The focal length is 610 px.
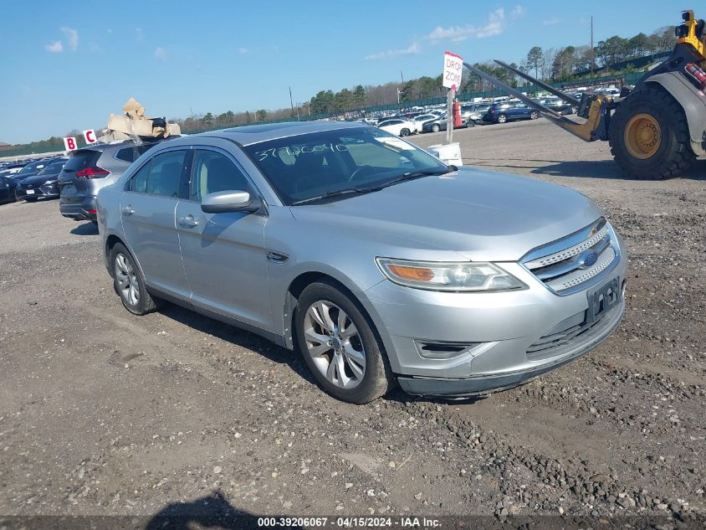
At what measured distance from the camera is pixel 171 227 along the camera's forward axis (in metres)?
5.03

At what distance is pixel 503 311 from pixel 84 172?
9.75 meters

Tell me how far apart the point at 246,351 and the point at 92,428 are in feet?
4.39

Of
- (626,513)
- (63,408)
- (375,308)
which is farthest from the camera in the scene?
(63,408)

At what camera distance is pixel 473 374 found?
329 centimetres

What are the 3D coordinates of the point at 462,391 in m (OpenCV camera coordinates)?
(0.61, 0.70, 3.36)

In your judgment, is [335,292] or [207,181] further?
[207,181]

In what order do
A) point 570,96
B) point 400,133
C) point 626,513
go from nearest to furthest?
point 626,513, point 570,96, point 400,133

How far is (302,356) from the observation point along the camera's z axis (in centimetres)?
441

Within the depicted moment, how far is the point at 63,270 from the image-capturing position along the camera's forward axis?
8.94 metres

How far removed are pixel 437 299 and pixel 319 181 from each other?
5.19ft

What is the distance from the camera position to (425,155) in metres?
5.20

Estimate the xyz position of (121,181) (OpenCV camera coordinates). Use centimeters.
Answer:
(-229, -83, 604)

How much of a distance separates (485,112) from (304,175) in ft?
147

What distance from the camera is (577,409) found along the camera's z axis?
11.7 ft

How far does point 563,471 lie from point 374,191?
7.07ft

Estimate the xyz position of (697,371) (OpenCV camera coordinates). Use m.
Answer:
(2.15, 0.66, 3.82)

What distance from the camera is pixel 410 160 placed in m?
4.98

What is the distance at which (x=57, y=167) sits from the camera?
72.7 ft

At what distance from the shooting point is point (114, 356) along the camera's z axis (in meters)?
5.30

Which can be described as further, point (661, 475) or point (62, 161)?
point (62, 161)

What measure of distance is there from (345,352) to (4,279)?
7280 mm

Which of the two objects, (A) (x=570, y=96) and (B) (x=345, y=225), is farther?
(A) (x=570, y=96)
